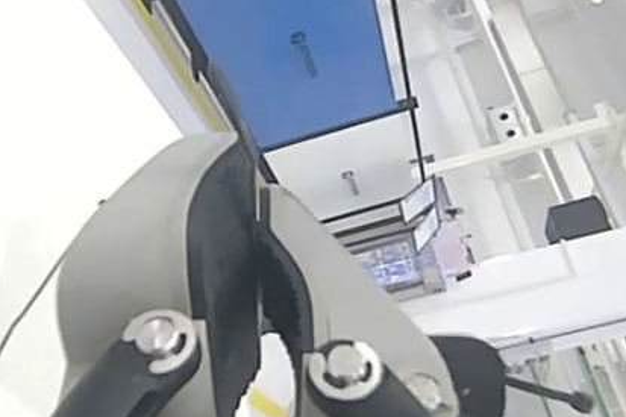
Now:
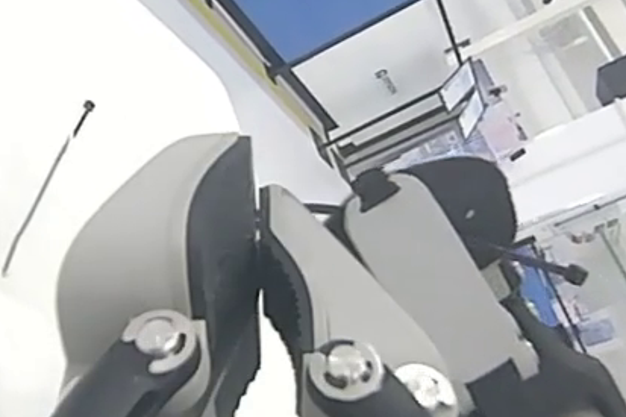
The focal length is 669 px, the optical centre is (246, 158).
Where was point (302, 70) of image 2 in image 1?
[274, 157]
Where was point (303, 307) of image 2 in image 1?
on the gripper
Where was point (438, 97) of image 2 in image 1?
[397, 207]
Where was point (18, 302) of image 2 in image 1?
out of view
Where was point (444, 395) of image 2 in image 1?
on the gripper
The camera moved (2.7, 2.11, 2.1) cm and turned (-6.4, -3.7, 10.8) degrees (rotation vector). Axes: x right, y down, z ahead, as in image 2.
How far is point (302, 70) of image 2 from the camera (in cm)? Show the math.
In image 1: (274, 157)
Lens distortion: small
Corrected for the turn = (274, 157) rotated by (6.4, 3.7, -10.8) degrees = (310, 73)
Shift in x = 310 - 302 = 8 px, too small to triangulate
Depth by eye ≈ 281.4 cm
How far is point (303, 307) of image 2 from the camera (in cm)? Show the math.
In image 1: it moves with the camera, so can't triangulate
Depth by eye ≈ 10.5 cm
